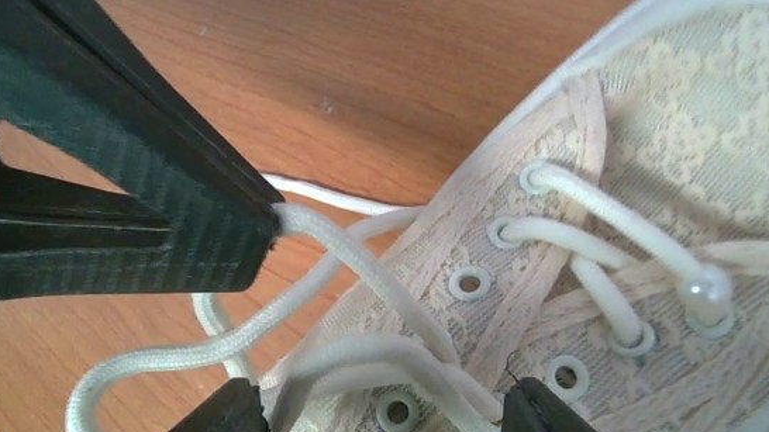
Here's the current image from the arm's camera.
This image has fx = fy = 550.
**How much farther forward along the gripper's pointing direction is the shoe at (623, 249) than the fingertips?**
about 3.3 centimeters

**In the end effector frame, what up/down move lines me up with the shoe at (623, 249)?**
1.3 centimeters up

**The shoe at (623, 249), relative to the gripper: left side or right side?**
right

